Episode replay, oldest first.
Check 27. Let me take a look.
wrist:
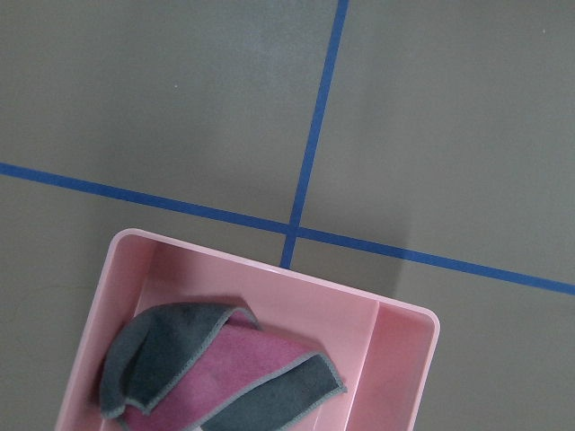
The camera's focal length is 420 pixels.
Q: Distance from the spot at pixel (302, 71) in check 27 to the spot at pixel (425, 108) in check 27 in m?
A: About 0.129 m.
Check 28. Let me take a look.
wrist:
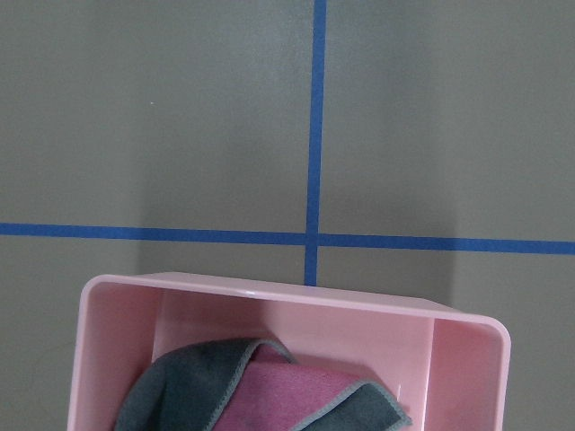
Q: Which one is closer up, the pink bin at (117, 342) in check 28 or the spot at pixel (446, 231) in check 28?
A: the pink bin at (117, 342) in check 28
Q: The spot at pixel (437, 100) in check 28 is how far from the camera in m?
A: Maybe 0.335 m.
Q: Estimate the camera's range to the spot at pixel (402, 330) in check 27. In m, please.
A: 0.358 m.
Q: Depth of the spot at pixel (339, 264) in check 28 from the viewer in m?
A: Around 0.338 m.
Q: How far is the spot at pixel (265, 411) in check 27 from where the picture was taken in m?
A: That's 0.389 m.
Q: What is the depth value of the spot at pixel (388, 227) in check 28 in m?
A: I'd estimate 0.336 m.
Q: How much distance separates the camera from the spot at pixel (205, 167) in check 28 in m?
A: It's about 0.345 m away.
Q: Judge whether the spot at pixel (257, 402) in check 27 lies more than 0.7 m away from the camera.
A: No.
